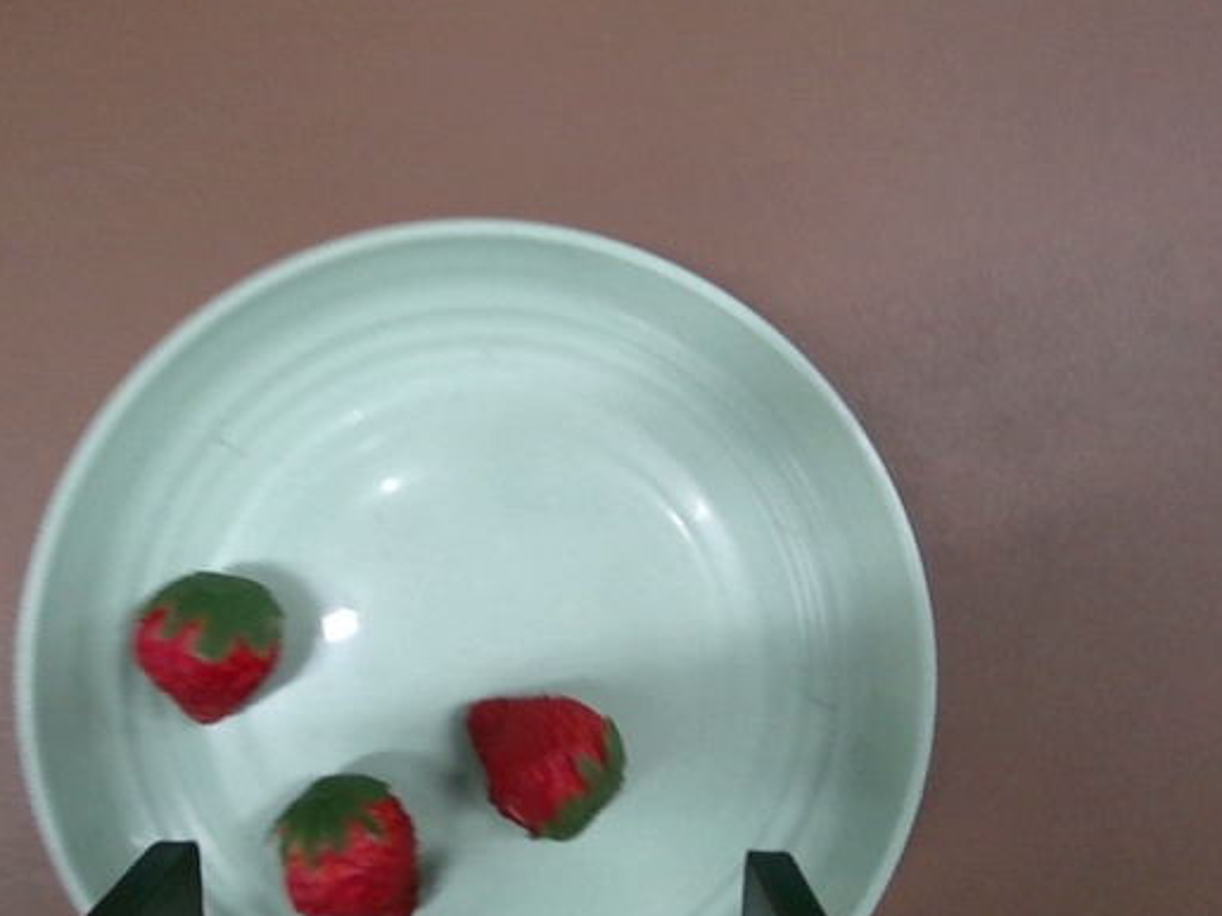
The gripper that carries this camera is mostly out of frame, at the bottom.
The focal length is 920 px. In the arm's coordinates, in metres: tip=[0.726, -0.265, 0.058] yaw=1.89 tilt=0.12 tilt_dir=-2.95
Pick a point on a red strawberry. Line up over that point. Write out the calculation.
Red strawberry: at (549, 751)
Going straight down, the gripper lands at: (486, 818)
Gap right in the image ≈ 0.015 m
Gap up in the image ≈ 0.021 m
Image right, in the arm's axes = (cos(yaw), sin(yaw)) = (cos(1.89), sin(1.89)) = (-0.314, 0.949)
Image up, in the arm's axes = (-sin(yaw), cos(yaw)) = (-0.949, -0.314)
Move = gap right · image right + gap up · image up = 0.015 · (-0.314, 0.949) + 0.021 · (-0.949, -0.314) = (-0.025, 0.008) m
New position = tip + move = (0.726, -0.265) + (-0.025, 0.008) = (0.701, -0.257) m
Length of the move = √((-0.025)² + 0.008²) = 0.026 m
Lined up already (within 0.02 m)? 0.026 ≥ 0.02, so no
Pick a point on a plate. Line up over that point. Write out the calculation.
Plate: at (511, 459)
Going straight down, the gripper lands at: (486, 818)
Gap right in the image ≈ 0.009 m
Gap up in the image ≈ 0.087 m
Image right, in the arm's axes = (cos(yaw), sin(yaw)) = (cos(1.89), sin(1.89)) = (-0.314, 0.949)
Image up, in the arm's axes = (-sin(yaw), cos(yaw)) = (-0.949, -0.314)
Move = gap right · image right + gap up · image up = 0.009 · (-0.314, 0.949) + 0.087 · (-0.949, -0.314) = (-0.085, -0.019) m
New position = tip + move = (0.726, -0.265) + (-0.085, -0.019) = (0.641, -0.284) m
Length of the move = √((-0.085)² + (-0.019)²) = 0.087 m
Lined up already (within 0.02 m)? 0.087 ≥ 0.02, so no
